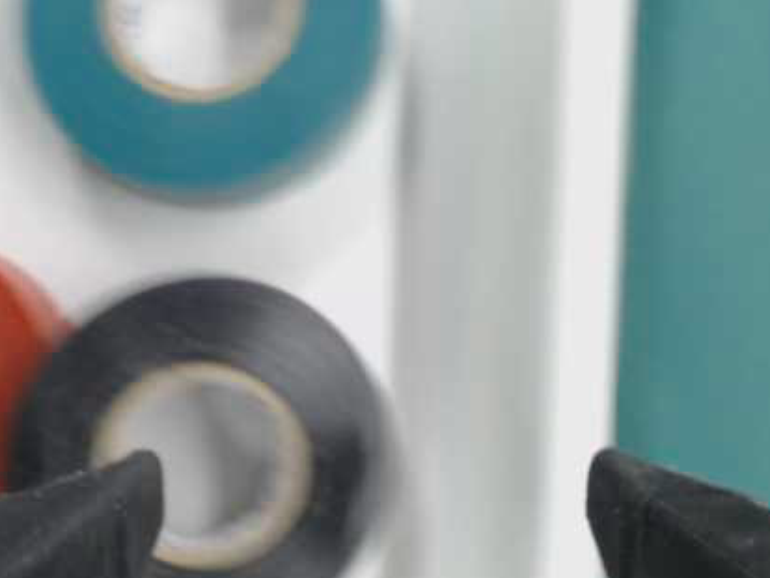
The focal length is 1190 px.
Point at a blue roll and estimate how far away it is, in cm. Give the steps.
Location: (161, 138)
Edges: (43, 95), (362, 95)
Span in pixels = 362 − 43 = 319 px
Physical span ≈ 6.1 cm
Depth = focal length × physical span ÷ span in pixels = 1190 × 6.1 ÷ 319 = 22.8 cm
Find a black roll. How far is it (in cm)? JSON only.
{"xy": [248, 329], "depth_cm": 21.4}
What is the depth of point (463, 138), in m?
0.24
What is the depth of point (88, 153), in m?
0.23
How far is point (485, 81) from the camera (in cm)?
23.4
